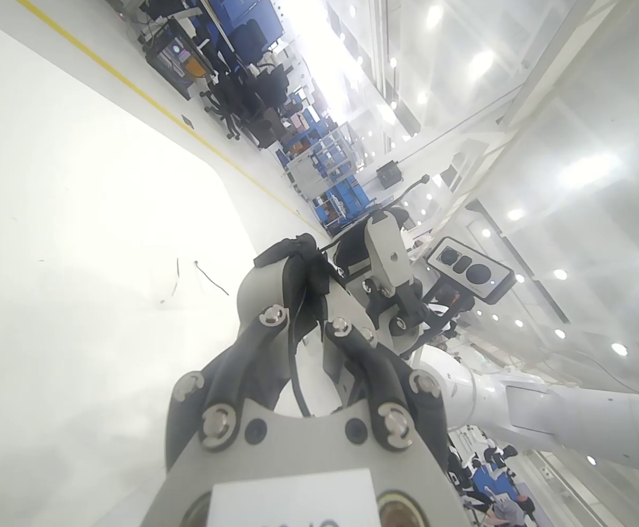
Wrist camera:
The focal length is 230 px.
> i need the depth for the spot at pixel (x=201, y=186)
about 564 mm
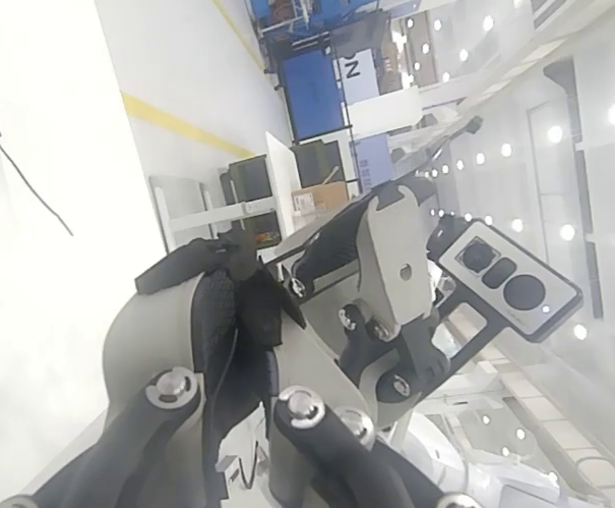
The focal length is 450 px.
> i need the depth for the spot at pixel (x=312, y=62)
about 6046 mm
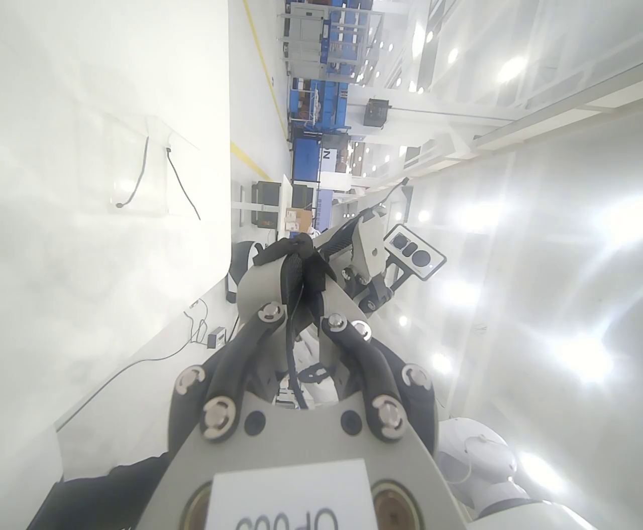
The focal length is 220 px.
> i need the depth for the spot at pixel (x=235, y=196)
about 2468 mm
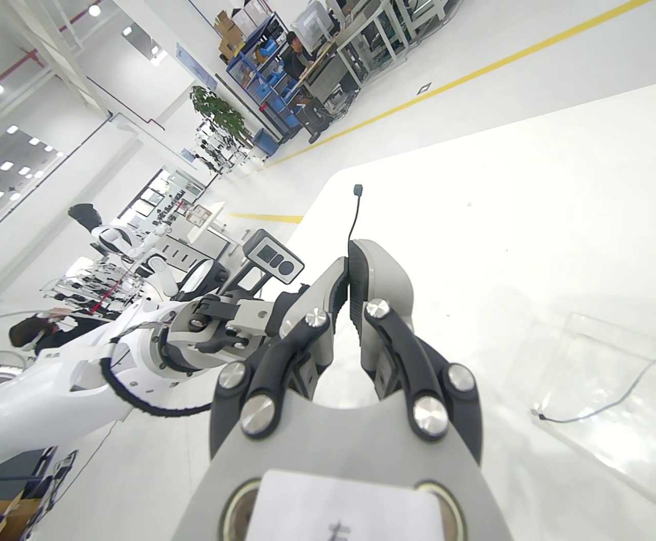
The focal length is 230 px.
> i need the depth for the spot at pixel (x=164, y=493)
about 1514 mm
